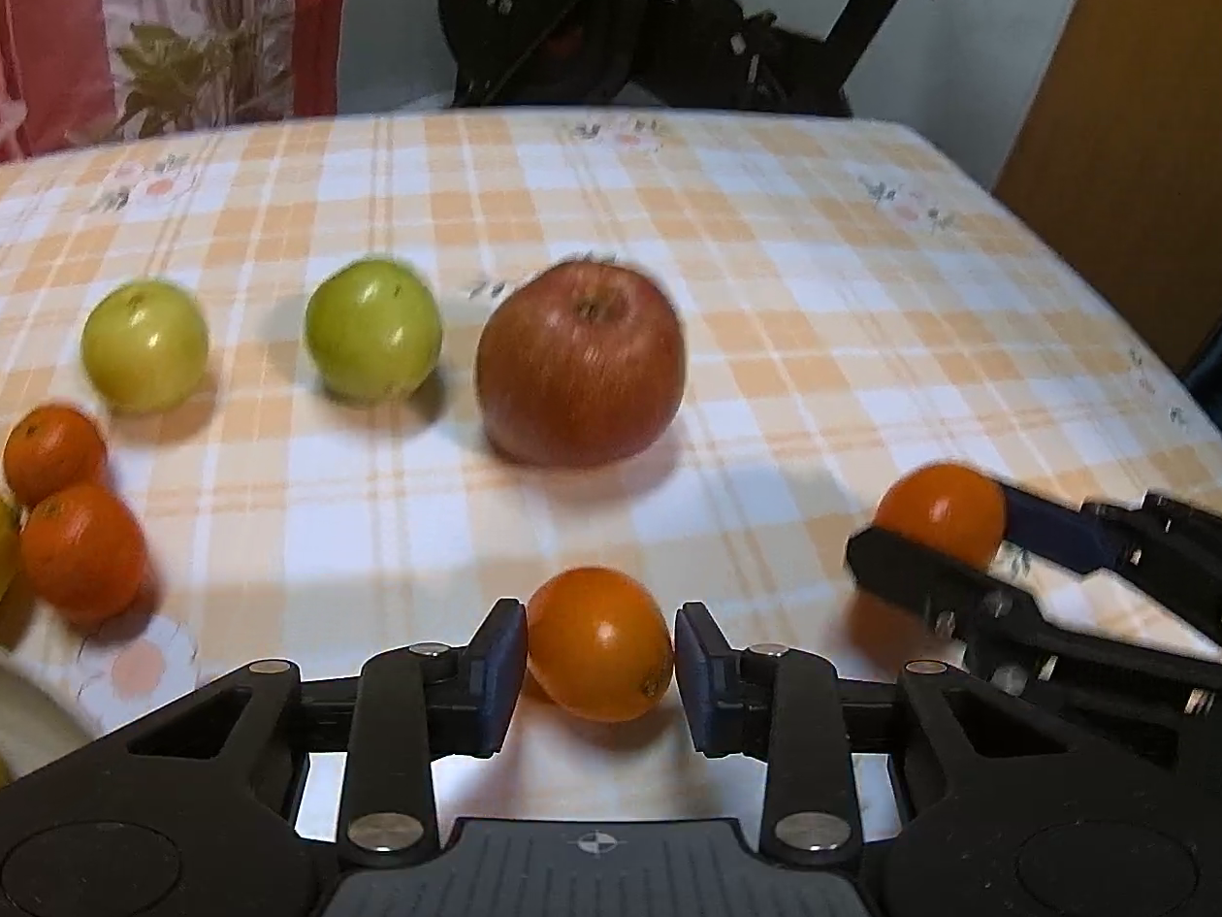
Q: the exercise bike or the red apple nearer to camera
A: The red apple.
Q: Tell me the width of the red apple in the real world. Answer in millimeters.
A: 61 mm.
